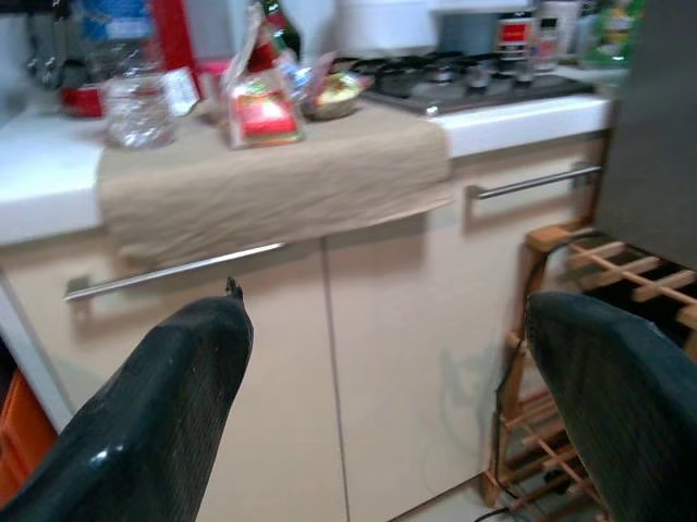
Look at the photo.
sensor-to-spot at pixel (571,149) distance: 56.5 centimeters
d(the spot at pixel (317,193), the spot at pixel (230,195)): 8.0 centimeters
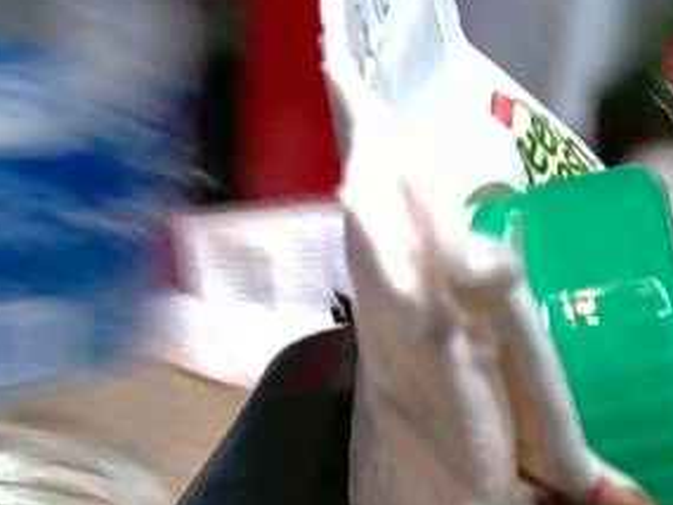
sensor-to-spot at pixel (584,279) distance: 6.3 centimeters
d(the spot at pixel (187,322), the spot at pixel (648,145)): 27.0 centimeters
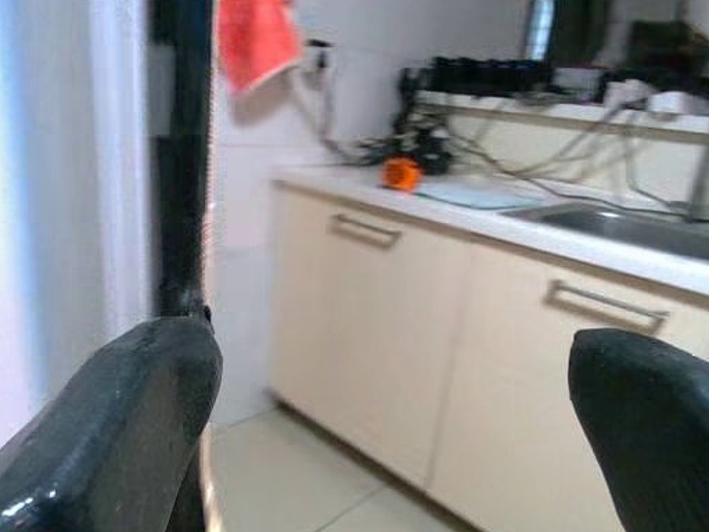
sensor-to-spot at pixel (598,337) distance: 9.8 centimeters
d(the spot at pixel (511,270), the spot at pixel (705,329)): 29.4 centimeters
